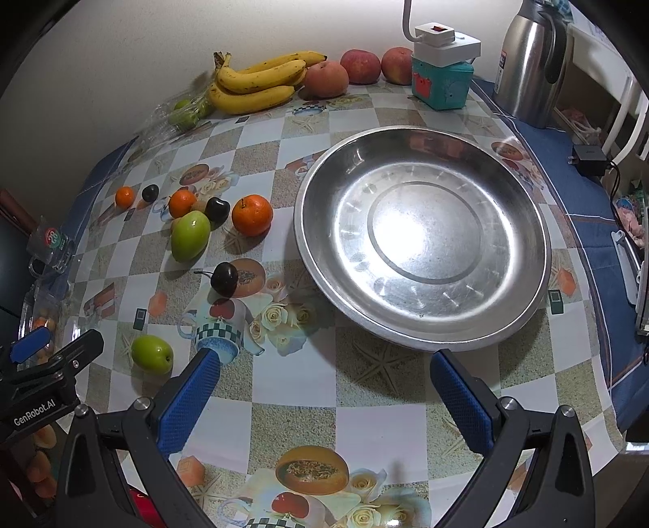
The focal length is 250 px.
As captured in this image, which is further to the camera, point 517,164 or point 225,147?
point 225,147

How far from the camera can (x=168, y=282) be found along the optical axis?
232 mm

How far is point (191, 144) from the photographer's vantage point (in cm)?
33.6

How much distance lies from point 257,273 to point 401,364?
0.143m

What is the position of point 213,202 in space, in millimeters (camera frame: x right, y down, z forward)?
(-116, -81, 235)

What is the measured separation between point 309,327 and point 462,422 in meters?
0.136

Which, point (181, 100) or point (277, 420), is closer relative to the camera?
point (277, 420)

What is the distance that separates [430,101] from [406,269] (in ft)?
0.934

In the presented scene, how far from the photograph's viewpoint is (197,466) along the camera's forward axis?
149 mm

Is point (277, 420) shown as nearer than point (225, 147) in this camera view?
Yes

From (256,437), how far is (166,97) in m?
0.685

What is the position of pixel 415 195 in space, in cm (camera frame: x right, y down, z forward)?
(9.1, -8.2, 22.5)

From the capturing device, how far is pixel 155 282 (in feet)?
0.772

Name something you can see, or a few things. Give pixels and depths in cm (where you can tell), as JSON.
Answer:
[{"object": "steel thermos jug", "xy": [531, 61]}, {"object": "white power strip", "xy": [446, 39]}, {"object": "blue cloth", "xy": [600, 243]}, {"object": "empty steel dish", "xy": [422, 240], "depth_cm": 20.5}, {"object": "teal box", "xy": [439, 85], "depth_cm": 24.0}, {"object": "patterned checkered tablecloth", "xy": [365, 414], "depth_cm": 15.8}]

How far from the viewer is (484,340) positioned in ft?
0.443

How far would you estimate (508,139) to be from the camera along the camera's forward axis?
0.243m

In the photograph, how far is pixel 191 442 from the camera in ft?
0.527

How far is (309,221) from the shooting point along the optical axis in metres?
0.200
